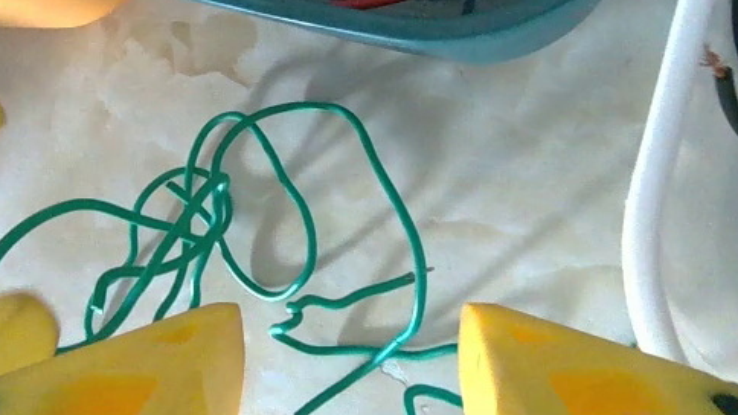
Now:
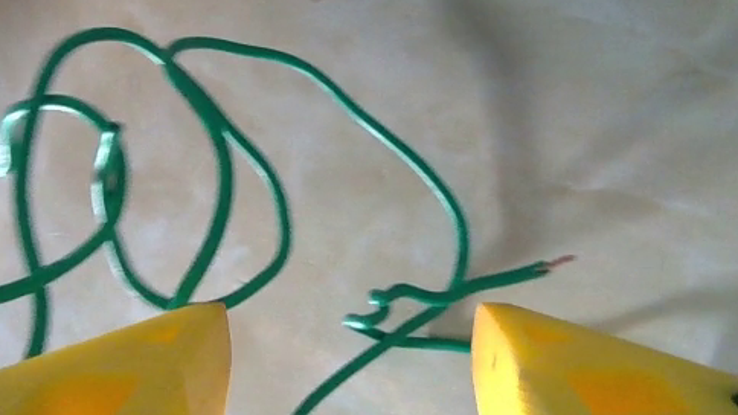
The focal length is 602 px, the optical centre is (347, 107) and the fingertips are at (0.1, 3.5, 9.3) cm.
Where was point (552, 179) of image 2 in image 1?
[422, 215]
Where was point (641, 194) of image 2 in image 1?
[483, 222]
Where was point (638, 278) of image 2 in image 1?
[484, 283]
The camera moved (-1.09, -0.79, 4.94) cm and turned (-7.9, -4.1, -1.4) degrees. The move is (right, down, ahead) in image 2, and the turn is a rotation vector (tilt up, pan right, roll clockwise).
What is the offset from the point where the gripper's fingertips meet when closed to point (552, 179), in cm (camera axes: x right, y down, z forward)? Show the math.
Match in image 1: (422, 215)
Lens distortion: small
Without the rotation = (422, 215) rotated by (7.9, 4.1, 1.4) degrees = (463, 134)
Shift in x = 463 - 552 = -89 px
Pixels from centre = 463 - 347 = 116 px
Depth = (focal length · move right - pixels from centre · move ahead) / shift = (602 · (-1.09) - 116 · 4.94) / (-89) = (-656.18 - 573.04) / (-89) = -1229.22 / (-89) = 13.8 cm
Right of the camera = (x - centre x) · depth / focal length = (552 - 347) · 13.8 / 602 = 4.7 cm
Down from the camera = (y - centre y) · depth / focal length = (179 - 107) · 13.8 / 602 = 1.7 cm
From the fingertips = (right, down, depth) - fingertips = (4.7, 1.7, 13.8) - (0.1, 3.5, 9.3) = (4.6, -1.8, 4.5) cm
Would the fingertips close on that exact spot? no
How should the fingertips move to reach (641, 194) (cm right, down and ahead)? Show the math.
Match in image 1: (483, 222)
Lens distortion: small
Without the rotation = (483, 222) rotated by (7.9, 4.1, 1.4) degrees = (525, 143)
Shift in x = 525 - 641 = -116 px
Pixels from centre = 525 - 347 = 178 px
Depth = (focal length · move right - pixels from centre · move ahead) / shift = (602 · (-1.09) - 178 · 4.94) / (-116) = (-656.18 - 879.32) / (-116) = -1535.5 / (-116) = 13.2 cm
Right of the camera = (x - centre x) · depth / focal length = (641 - 347) · 13.2 / 602 = 6.4 cm
Down from the camera = (y - centre y) · depth / focal length = (194 - 107) · 13.2 / 602 = 1.9 cm
From the fingertips = (right, down, depth) - fingertips = (6.4, 1.9, 13.2) - (0.1, 3.5, 9.3) = (6.3, -1.6, 3.9) cm
Would the fingertips close on that exact spot? no
